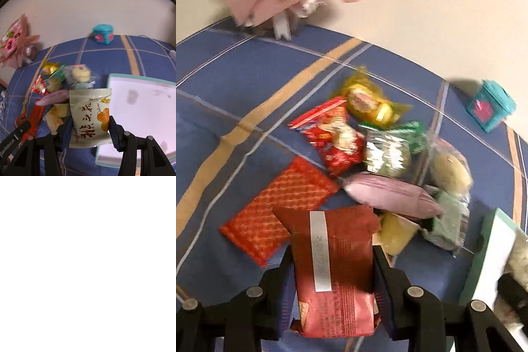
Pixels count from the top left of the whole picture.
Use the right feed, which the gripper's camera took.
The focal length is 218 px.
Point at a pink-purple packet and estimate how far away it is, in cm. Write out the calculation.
Position in the image: (393, 197)
Endpoints: (387, 212), (397, 179)
Size in pixels = √((397 − 387)² + (212 − 179)²) = 34 px
Actual size ≈ 3.3 cm
Distance = focal length × actual size ÷ size in pixels = 218 × 3.3 ÷ 34 = 21.2 cm
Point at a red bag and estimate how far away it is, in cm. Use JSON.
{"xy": [333, 137], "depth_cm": 23.3}
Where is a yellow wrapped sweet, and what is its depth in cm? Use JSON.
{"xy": [369, 101], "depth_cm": 25.7}
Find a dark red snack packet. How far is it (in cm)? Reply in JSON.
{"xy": [333, 271], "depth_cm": 9.7}
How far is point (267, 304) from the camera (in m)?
0.071
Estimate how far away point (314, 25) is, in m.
0.430
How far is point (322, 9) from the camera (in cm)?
38.8
